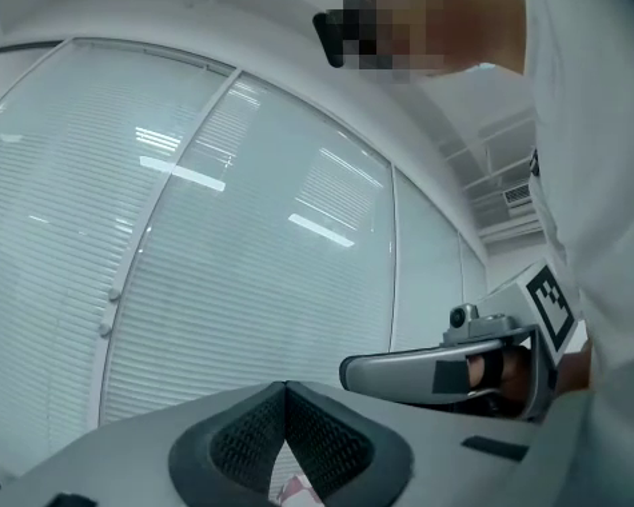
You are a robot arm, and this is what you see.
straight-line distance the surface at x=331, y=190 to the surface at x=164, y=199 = 686 mm.
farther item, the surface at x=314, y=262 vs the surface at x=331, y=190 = The surface at x=331, y=190.
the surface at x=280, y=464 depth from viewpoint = 460 mm.
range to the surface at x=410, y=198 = 1398 mm.
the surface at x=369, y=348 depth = 807 mm.
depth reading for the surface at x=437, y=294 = 1263 mm.
